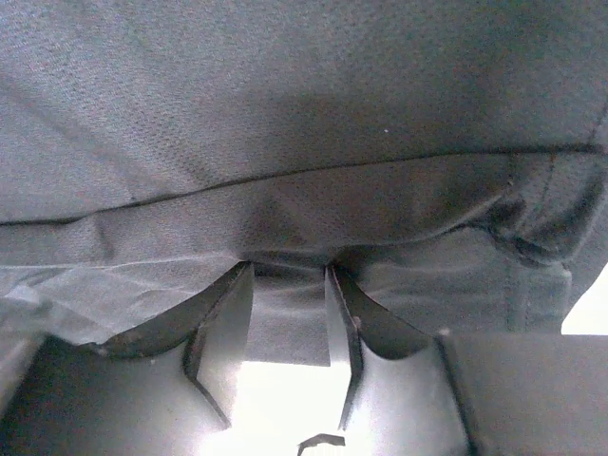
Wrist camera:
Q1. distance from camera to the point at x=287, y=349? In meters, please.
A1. 0.194

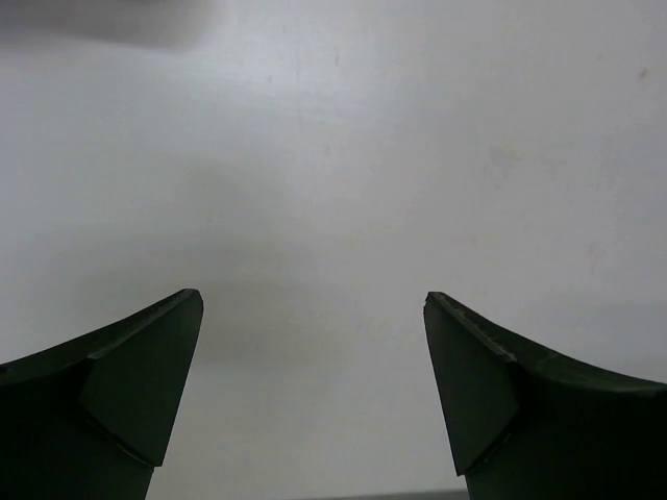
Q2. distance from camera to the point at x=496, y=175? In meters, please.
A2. 0.384

